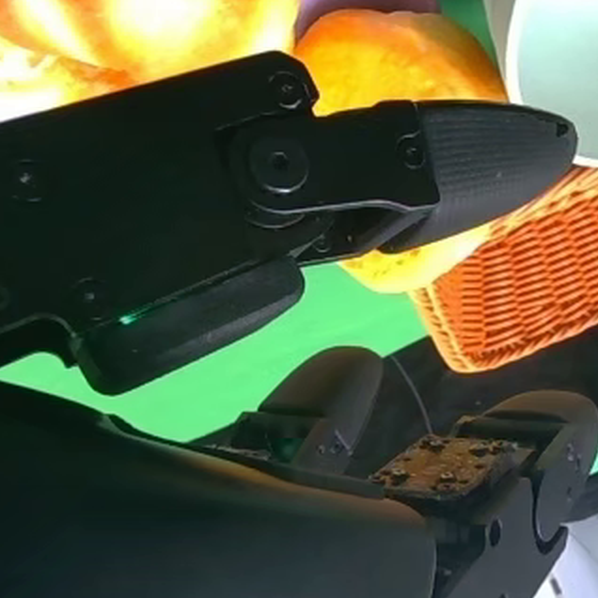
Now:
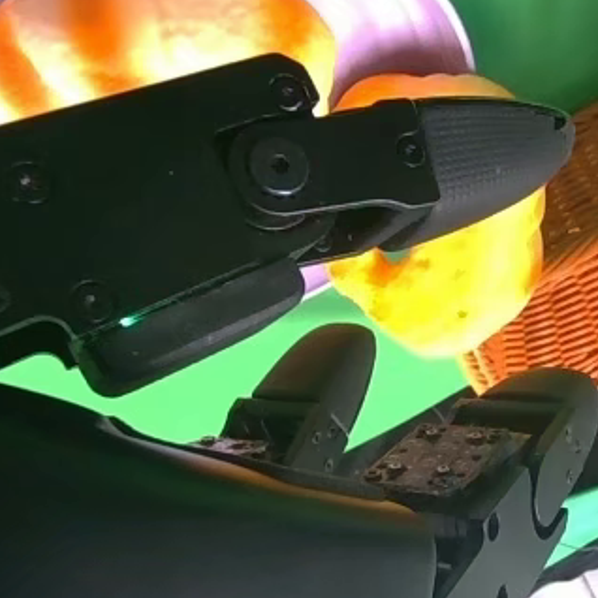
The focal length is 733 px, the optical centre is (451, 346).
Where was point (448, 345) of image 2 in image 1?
[401, 280]
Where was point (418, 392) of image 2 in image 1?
[377, 337]
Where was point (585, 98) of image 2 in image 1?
hidden
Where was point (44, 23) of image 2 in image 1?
out of view
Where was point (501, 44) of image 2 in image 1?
out of view
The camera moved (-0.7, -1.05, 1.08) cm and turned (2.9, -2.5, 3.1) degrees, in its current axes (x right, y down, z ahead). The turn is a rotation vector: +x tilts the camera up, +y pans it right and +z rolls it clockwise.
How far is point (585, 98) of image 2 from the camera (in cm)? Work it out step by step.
Same point in image 1: hidden, so can't triangulate
Estimated depth ≈ 36.7 cm
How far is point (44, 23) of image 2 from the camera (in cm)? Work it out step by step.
Same point in image 1: out of view, so can't triangulate
Estimated depth ≈ 19.0 cm
